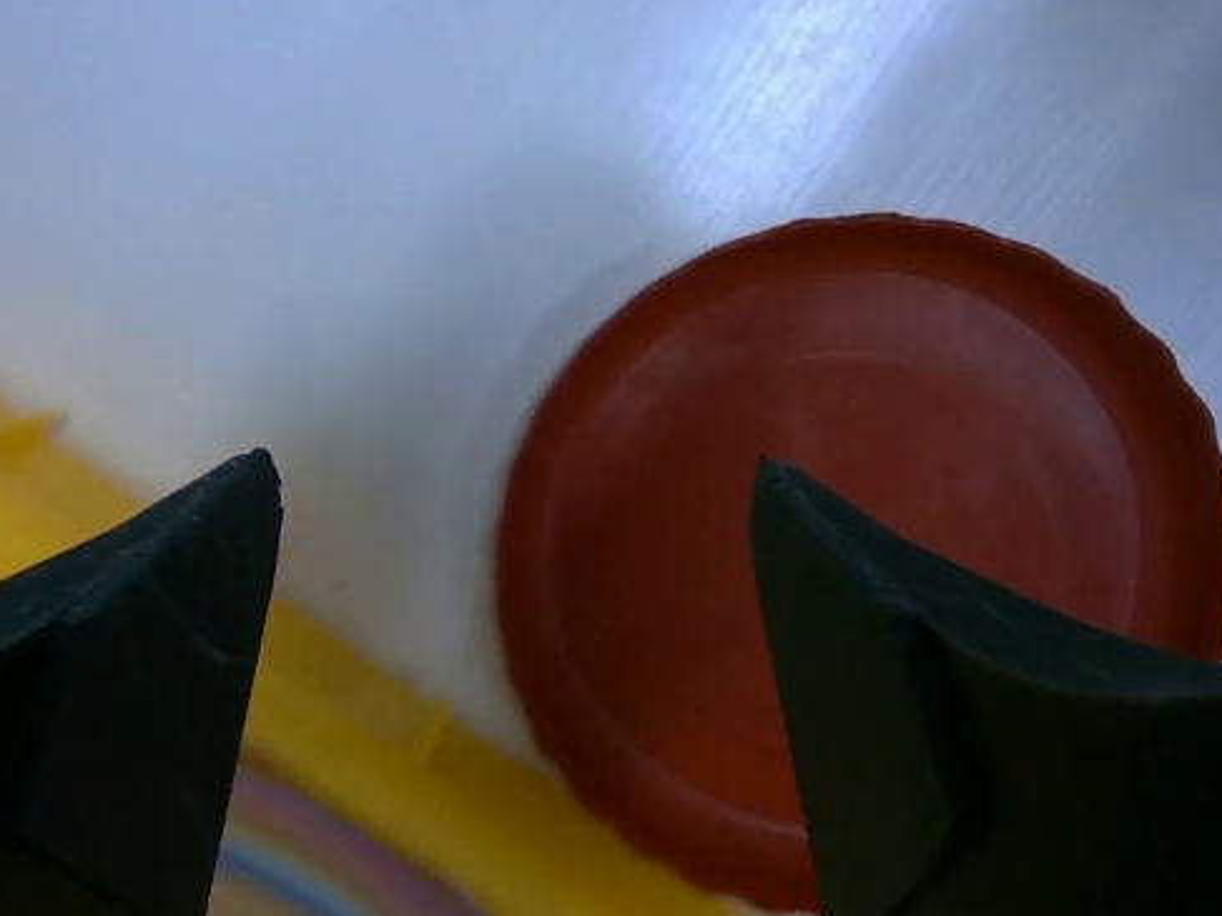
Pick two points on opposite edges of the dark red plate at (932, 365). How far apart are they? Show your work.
Physical span ≈ 17.6 cm
Edge pixels: (531, 719), (1154, 337)
Apparent span = √((1154 − 531)² + (719 − 337)²) = 731 px
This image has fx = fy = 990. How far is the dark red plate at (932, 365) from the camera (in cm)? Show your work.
Depth = focal length × physical span ÷ apparent span = 990 × 17.6 ÷ 731 = 23.8 cm
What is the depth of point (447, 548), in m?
0.252
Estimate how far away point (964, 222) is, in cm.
23.4
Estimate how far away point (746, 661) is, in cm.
24.9
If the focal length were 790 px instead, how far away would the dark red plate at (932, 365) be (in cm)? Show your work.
Depth = focal length × physical span ÷ apparent span = 790 × 17.6 ÷ 731 = 19.0 cm
